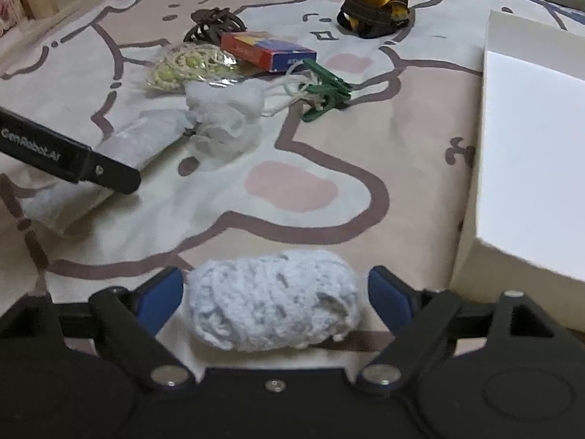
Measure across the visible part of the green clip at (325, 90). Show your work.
Real span ≈ 3.7 cm
Edges: (306, 90), (351, 91)
Span in the image = √((351 − 306)² + (91 − 90)²) = 45 px
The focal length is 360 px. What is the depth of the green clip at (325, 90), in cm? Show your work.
Depth = focal length × real span ÷ span in the image = 360 × 3.7 ÷ 45 = 29.6 cm
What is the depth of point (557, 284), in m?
0.122
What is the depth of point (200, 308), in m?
0.124
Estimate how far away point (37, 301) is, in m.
0.073
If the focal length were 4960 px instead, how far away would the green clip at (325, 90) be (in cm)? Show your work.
Depth = focal length × real span ÷ span in the image = 4960 × 3.7 ÷ 45 = 407.8 cm
